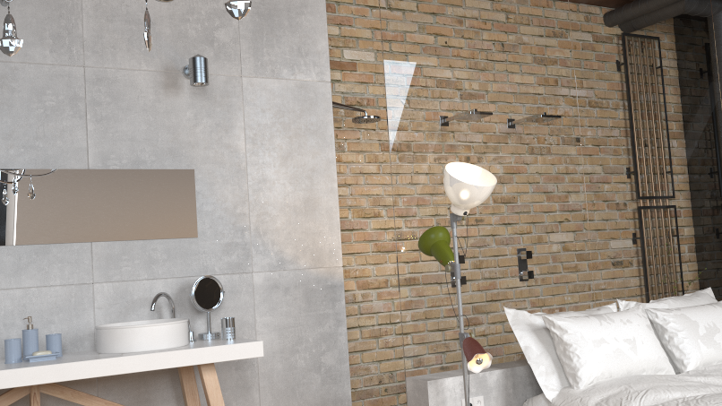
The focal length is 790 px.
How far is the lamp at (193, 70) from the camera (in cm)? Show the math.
Endpoints: (196, 54), (196, 86)
True size ≈ 17.3 cm
Size in the image = 86 - 54 = 32 px
Distance = focal length * true size / size in the image = 790 * 17.3 / 32 = 427.1 cm
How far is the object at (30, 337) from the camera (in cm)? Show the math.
Endpoints: (28, 316), (30, 356)
True size ≈ 19.1 cm
Size in the image = sqrt((30 - 28)^2 + (356 - 316)^2) = 40 px
Distance = focal length * true size / size in the image = 790 * 19.1 / 40 = 377.2 cm
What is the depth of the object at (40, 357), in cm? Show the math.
Endpoints: (25, 357), (59, 354)
True size ≈ 15.2 cm
Size in the image = sqrt((59 - 25)^2 + (357 - 354)^2) = 34 px
Distance = focal length * true size / size in the image = 790 * 15.2 / 34 = 353.2 cm
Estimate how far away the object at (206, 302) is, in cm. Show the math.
Endpoints: (211, 275), (202, 340)
True size ≈ 34.8 cm
Size in the image = sqrt((211 - 202)^2 + (340 - 275)^2) = 66 px
Distance = focal length * true size / size in the image = 790 * 34.8 / 66 = 416.5 cm
